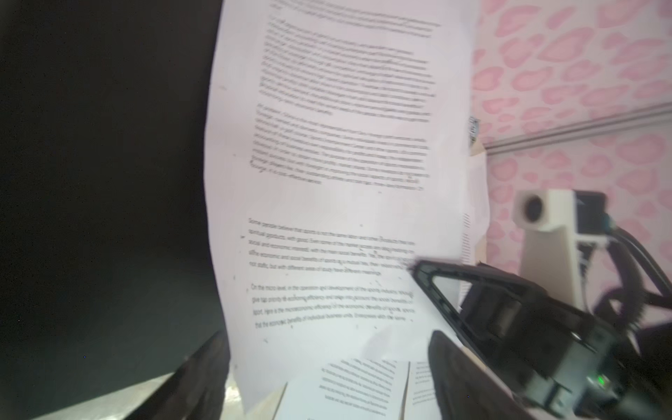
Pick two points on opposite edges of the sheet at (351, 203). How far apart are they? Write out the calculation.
Physical size ≈ 21.1 cm
Edge pixels: (205, 194), (463, 210)
Apparent size = √((463 - 205)² + (210 - 194)²) = 258 px
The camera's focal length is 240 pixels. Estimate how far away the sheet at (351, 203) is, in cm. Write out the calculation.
Depth = focal length × physical size / apparent size = 240 × 21.1 / 258 = 19.6 cm
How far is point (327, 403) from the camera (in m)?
0.227
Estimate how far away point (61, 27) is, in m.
0.115
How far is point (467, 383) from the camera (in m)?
0.071
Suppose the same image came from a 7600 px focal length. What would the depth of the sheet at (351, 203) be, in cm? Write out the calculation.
Depth = focal length × physical size / apparent size = 7600 × 21.1 / 258 = 621.6 cm
